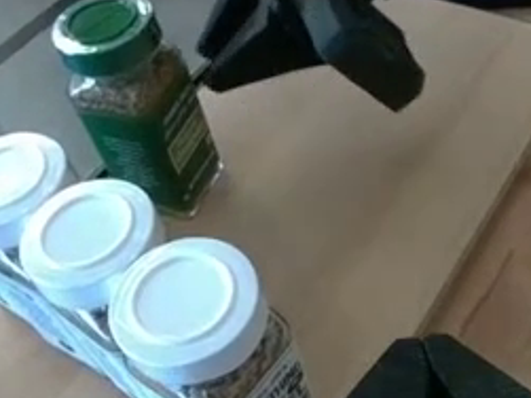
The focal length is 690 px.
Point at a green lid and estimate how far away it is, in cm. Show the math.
Location: (104, 34)
Edges: (59, 52), (154, 17)
Apparent size = sqrt((154 - 59)^2 + (52 - 17)^2) = 101 px
Real size ≈ 4.1 cm
Depth = focal length * real size / apparent size = 690 * 4.1 / 101 = 28.0 cm
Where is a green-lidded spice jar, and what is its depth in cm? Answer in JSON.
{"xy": [132, 87], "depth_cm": 29.6}
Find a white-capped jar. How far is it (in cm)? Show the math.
Location: (199, 331)
Edges: (167, 391), (281, 318)
Apparent size = sqrt((281 - 167)^2 + (391 - 318)^2) = 135 px
Real size ≈ 4.0 cm
Depth = focal length * real size / apparent size = 690 * 4.0 / 135 = 20.4 cm
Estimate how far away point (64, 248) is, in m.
0.213
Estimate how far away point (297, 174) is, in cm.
37.1
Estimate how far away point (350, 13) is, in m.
0.262
